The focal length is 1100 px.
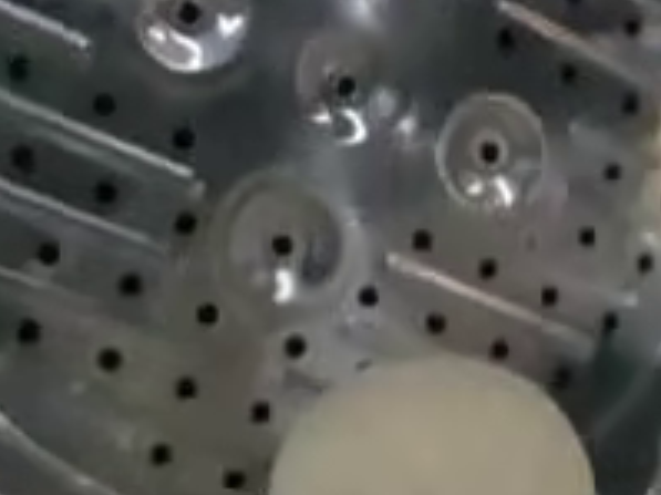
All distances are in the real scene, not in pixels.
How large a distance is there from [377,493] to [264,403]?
127 mm

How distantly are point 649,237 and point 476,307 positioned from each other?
65 mm

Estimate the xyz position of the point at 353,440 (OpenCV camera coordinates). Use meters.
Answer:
(0.005, 0.040, 0.227)

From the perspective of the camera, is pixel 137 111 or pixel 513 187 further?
pixel 513 187

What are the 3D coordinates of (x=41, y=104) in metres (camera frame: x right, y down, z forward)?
(-0.082, -0.040, 0.320)

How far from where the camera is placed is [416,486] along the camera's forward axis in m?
0.22

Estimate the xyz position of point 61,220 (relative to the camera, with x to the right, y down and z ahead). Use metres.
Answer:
(-0.078, -0.007, 0.325)

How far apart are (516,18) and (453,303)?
93mm

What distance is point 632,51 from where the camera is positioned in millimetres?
361

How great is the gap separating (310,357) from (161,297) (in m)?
0.05

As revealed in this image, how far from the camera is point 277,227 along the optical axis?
1.119ft

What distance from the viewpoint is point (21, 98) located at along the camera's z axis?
31.8 centimetres

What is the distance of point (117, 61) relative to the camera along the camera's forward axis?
1.062 ft

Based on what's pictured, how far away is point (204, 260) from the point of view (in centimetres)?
33.7

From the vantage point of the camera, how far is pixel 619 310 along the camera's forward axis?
1.196 feet

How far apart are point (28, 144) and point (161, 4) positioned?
5.5 centimetres

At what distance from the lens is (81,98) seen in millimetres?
322

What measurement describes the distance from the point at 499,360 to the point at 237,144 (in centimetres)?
11.0

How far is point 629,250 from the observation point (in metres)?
0.36
